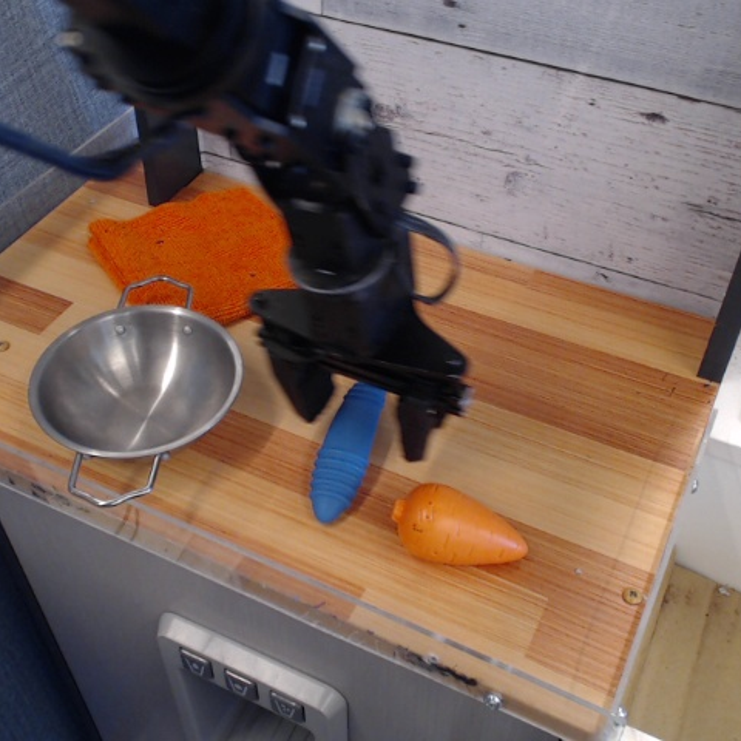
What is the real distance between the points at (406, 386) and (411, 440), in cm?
2.9
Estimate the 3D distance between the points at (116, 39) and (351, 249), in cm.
12.9
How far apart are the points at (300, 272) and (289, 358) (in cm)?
6.6
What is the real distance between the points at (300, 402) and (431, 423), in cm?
6.9
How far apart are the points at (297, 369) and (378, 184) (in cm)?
11.4
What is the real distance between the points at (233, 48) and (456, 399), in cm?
19.8
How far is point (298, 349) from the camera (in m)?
0.41
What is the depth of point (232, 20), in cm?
21.5
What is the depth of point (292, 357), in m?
0.41
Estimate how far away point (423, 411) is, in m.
0.38
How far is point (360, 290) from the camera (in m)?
0.35
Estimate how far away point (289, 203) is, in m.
0.33
